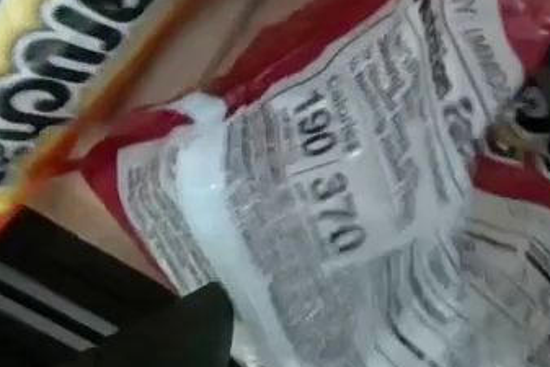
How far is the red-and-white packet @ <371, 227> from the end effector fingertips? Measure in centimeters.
3.4 cm
